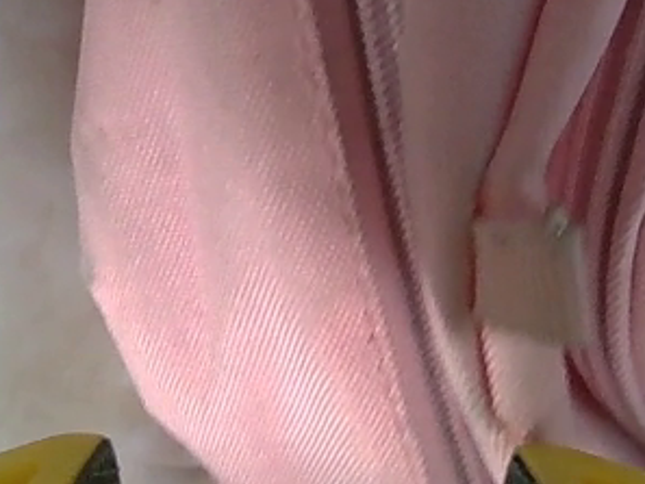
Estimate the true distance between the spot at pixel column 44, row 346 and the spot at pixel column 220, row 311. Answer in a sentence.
The actual distance between the spot at pixel column 44, row 346 and the spot at pixel column 220, row 311 is close to 8.2 cm.
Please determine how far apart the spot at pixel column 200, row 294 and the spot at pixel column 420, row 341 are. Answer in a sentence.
The 3D distance between the spot at pixel column 200, row 294 and the spot at pixel column 420, row 341 comes to 3.8 cm.
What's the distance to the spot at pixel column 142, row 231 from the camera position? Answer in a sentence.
Relative to the camera, the spot at pixel column 142, row 231 sits at a depth of 14.3 cm.
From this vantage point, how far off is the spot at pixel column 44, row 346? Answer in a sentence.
Looking through the camera, the spot at pixel column 44, row 346 is about 20.1 cm away.
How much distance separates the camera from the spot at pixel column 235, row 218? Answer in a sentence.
The distance from the camera to the spot at pixel column 235, row 218 is 12.7 cm.
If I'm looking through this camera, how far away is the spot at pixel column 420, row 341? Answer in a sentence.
The camera is separated from the spot at pixel column 420, row 341 by 12.1 cm.
